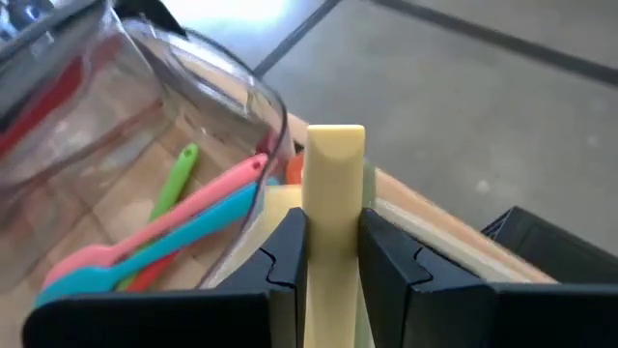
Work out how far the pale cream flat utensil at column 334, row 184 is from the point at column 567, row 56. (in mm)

Around 1537 mm

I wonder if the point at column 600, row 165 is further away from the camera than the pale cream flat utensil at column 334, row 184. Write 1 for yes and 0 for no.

1

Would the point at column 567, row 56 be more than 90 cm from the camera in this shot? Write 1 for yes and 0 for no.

1

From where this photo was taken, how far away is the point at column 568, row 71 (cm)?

Around 116.1 cm

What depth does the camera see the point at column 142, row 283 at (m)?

Around 0.224 m

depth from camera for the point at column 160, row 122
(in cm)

Around 30.7 cm

